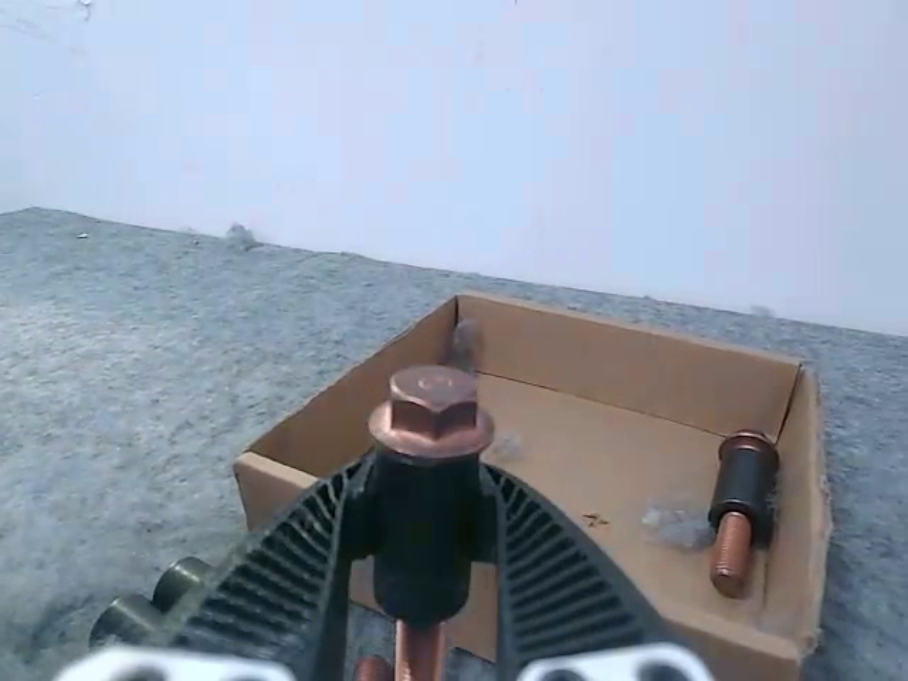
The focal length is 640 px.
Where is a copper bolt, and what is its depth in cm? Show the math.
Position in the image: (729, 568)
Opposite edges: (727, 596), (736, 513)
Size in the image = √((736 - 727)² + (596 - 513)²) = 83 px
Actual size ≈ 2.7 cm
Distance = focal length × actual size / size in the image = 640 × 2.7 / 83 = 20.8 cm
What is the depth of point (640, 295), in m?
0.42
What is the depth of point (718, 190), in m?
0.38
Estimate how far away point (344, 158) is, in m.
0.46
